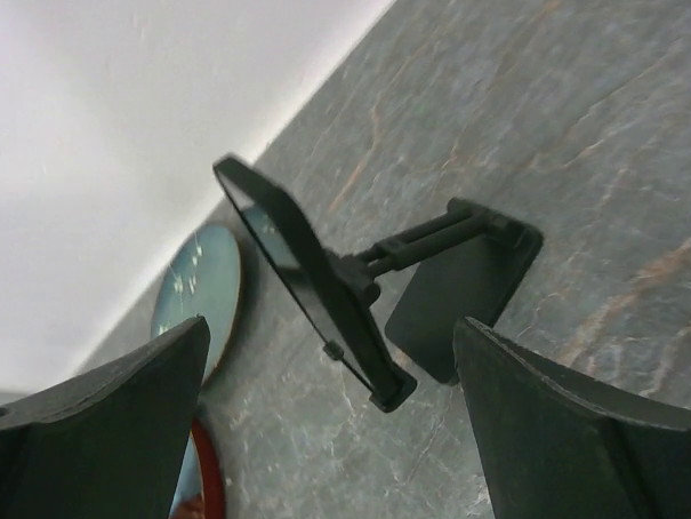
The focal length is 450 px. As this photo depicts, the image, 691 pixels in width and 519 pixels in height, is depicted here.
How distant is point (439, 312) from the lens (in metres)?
0.304

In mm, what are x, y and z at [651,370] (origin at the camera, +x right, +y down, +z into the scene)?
(148, 54, 217)

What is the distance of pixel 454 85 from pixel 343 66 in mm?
170

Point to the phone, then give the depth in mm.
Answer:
(304, 277), 190 mm

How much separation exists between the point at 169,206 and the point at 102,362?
0.334m

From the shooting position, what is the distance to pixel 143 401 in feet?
0.321

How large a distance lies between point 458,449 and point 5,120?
57.0cm

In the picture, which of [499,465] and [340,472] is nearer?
[499,465]

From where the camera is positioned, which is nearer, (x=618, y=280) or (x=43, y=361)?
(x=618, y=280)

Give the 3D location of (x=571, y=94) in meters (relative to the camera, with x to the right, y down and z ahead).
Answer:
(0.146, -0.106, 0.290)

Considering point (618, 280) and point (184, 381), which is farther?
point (618, 280)

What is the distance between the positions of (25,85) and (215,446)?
0.431 metres

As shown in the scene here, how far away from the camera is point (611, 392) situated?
0.279ft

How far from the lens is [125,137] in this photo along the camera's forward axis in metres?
0.540

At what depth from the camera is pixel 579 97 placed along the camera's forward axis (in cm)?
28.6

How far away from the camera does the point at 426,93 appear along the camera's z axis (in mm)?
387

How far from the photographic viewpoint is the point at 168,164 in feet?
1.910

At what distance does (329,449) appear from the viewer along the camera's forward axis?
34.3 centimetres
